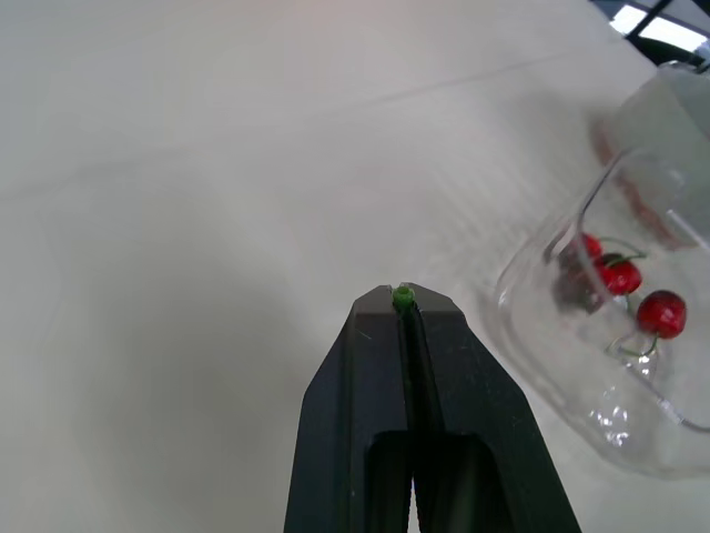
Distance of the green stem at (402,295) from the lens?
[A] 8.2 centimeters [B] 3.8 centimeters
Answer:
[A]
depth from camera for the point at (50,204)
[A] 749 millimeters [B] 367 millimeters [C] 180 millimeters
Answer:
[C]
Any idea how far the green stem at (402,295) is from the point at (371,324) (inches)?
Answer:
0.4 inches
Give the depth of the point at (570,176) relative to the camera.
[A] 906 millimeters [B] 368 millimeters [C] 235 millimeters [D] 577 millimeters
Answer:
[B]
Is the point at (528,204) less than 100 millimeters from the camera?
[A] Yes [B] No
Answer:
[B]
